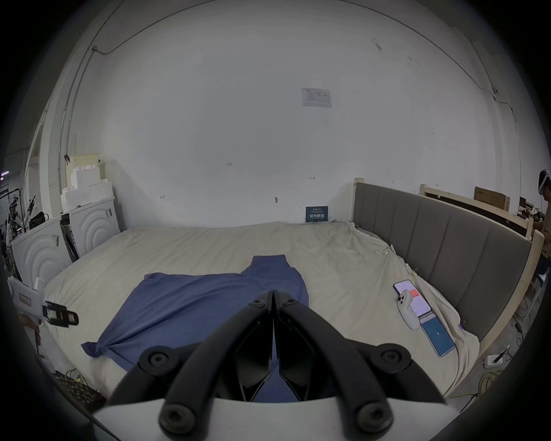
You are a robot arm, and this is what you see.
Comparing the spot at pixel (274, 191) and the spot at pixel (192, 292), the smaller distance from the camera belongs to the spot at pixel (192, 292).
Seen from the camera, the spot at pixel (271, 113) lies at a depth of 102.0 cm.
The spot at pixel (228, 147) lies at roughly 109.1 cm from the camera.
The distance from the spot at pixel (228, 147) to the spot at pixel (274, 191) is 47.6 cm.
Looking through the camera, the spot at pixel (173, 214) is about 123.1 cm away.
